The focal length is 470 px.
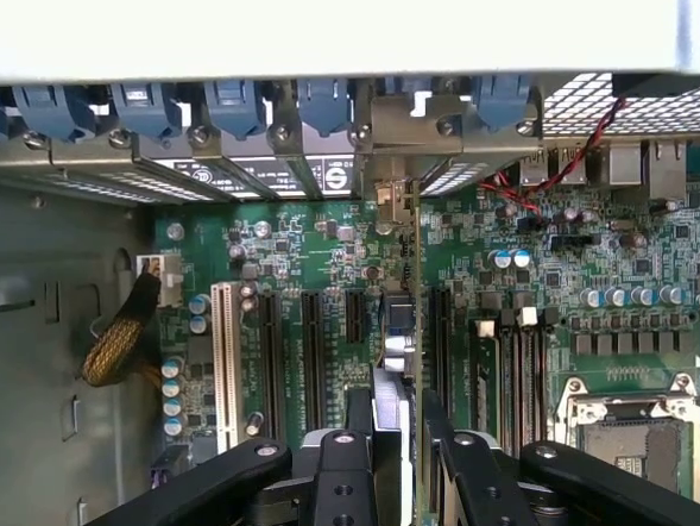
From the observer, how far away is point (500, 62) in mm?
75

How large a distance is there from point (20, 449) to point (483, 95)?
165 mm

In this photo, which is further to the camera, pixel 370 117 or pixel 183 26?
pixel 370 117

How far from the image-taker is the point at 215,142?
0.386ft

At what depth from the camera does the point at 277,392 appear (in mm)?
227

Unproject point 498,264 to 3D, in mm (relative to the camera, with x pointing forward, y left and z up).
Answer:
(220, -70, -1)

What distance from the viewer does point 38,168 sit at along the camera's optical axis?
0.118 m

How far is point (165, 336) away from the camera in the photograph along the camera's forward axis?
227 mm

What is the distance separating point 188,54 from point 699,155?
242mm

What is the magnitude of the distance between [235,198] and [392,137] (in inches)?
4.57

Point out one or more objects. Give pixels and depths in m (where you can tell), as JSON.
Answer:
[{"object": "gpu", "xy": [393, 364]}, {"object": "green motherboard", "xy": [301, 258], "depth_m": 0.227}]

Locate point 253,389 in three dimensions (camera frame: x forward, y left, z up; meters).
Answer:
(0.228, 0.047, -0.062)

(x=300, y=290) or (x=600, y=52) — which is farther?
(x=300, y=290)

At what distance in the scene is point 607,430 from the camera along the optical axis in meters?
0.228

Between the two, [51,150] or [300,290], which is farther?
[300,290]

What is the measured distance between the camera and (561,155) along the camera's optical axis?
0.210 m

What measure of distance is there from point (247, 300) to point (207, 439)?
0.071 m

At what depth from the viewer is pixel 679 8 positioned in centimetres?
7.5
